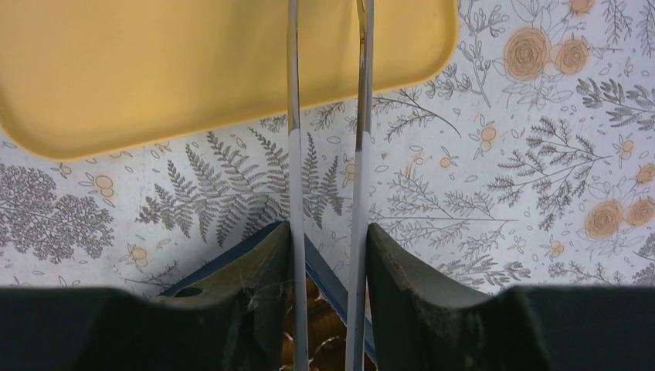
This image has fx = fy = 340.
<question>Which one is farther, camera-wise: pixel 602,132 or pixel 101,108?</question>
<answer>Pixel 602,132.</answer>
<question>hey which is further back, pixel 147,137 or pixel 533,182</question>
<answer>Pixel 533,182.</answer>
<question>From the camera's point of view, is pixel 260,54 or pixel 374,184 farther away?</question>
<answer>Pixel 374,184.</answer>
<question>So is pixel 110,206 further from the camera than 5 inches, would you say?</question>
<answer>Yes.</answer>
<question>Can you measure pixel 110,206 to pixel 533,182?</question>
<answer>~13.6 inches.</answer>
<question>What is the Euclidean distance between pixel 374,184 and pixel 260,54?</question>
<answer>~5.1 inches.</answer>
